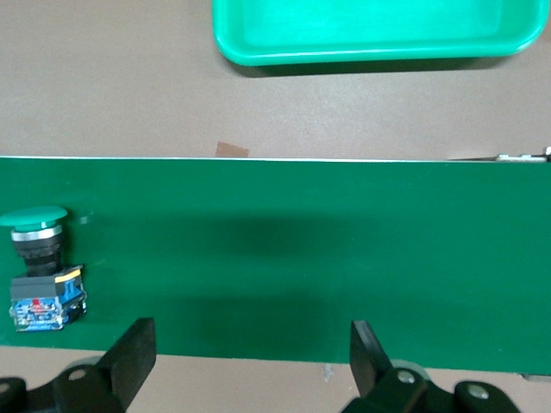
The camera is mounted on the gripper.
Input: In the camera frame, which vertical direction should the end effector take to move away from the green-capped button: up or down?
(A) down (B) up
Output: A
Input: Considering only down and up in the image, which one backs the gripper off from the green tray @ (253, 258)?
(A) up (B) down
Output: B
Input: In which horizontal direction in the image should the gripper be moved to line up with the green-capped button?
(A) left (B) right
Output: A
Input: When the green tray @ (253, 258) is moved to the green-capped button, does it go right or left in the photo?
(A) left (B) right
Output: A
